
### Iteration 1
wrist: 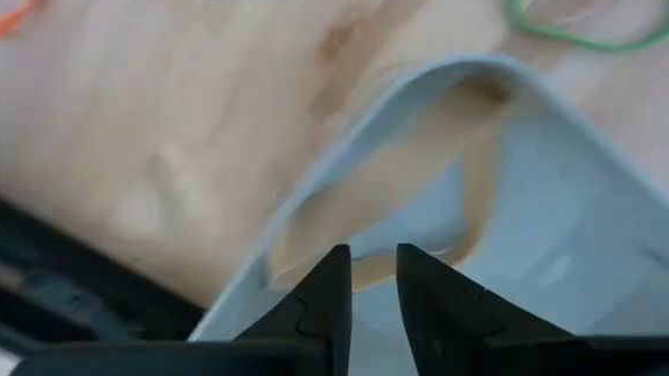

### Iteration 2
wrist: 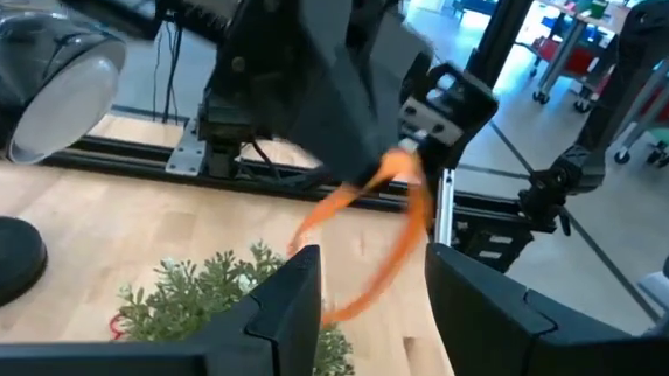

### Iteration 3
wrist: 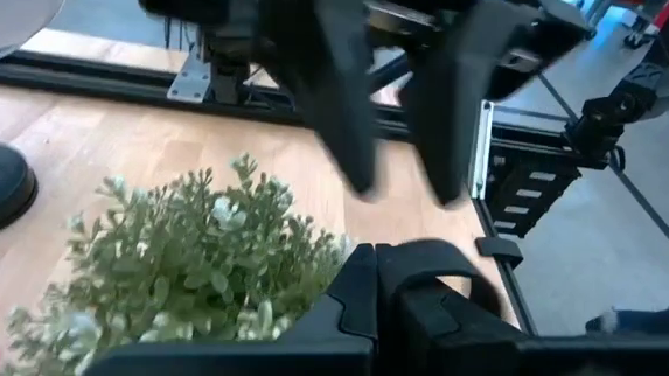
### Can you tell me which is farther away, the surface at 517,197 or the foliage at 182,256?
surface at 517,197

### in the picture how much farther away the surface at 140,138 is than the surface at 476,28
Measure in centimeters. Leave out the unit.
35.7

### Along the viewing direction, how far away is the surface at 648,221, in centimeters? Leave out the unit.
195.1

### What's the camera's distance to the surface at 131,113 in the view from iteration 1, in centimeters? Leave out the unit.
16.8

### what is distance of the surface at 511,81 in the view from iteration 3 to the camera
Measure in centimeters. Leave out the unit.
19.5

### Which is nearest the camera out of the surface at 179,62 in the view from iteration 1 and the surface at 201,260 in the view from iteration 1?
surface at 179,62 in the view from iteration 1

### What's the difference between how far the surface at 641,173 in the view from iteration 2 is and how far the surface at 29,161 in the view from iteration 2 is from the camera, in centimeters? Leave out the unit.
311.7

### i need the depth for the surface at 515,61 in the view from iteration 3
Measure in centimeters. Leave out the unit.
18.3

